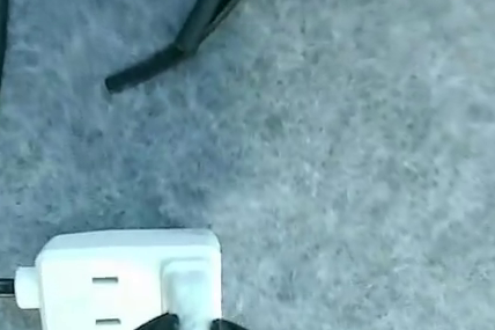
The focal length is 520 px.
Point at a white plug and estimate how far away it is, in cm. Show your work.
Location: (98, 284)
Edge pixels: (32, 267), (220, 305)
Apparent size = sqrt((220 - 32)**2 + (305 - 267)**2) = 192 px
Physical size ~ 5.0 cm
Distance from the camera = focal length * physical size / apparent size = 520 * 5.0 / 192 = 13.5 cm
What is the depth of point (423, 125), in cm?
14.5
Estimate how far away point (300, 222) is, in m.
0.154
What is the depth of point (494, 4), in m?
0.135
